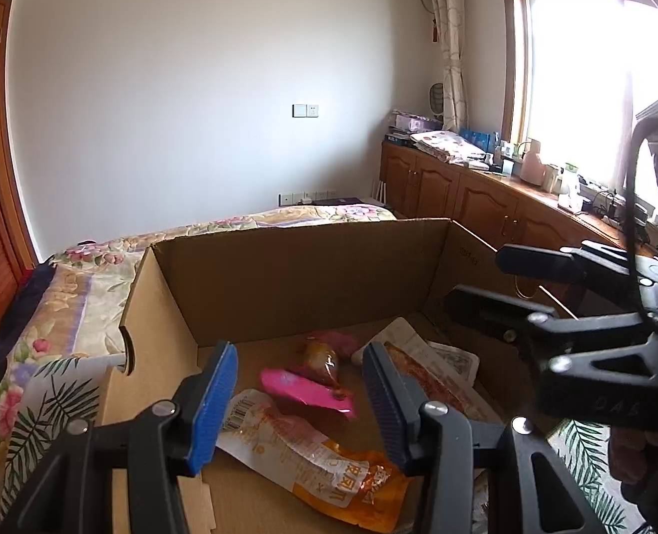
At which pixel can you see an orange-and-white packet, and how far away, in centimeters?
(304, 453), 19.3 centimeters

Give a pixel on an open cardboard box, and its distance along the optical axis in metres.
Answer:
(304,283), 0.293 metres

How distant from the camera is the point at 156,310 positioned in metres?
0.201

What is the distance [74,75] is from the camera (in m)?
1.016

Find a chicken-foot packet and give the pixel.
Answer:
(424, 378)

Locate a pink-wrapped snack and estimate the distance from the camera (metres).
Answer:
(304, 386), 0.230 metres

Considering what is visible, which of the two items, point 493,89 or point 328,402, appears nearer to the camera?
point 328,402

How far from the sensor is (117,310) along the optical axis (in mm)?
660

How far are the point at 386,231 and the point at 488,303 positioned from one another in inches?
7.16

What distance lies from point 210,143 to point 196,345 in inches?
66.00

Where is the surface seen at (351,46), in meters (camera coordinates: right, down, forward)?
(0.179, -1.442, 1.627)

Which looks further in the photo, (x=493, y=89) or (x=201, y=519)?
(x=493, y=89)

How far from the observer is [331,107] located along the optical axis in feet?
5.938

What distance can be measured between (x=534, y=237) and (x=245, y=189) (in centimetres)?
166.6

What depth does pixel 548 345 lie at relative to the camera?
89mm

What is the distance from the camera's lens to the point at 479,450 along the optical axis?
0.065 m

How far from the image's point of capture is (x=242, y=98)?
1568mm

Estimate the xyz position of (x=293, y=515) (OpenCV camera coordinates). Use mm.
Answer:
(-20, 174, 162)

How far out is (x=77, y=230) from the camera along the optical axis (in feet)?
4.845

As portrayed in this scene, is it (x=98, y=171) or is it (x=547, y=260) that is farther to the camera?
(x=98, y=171)

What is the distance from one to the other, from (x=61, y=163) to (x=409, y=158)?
2.198 meters
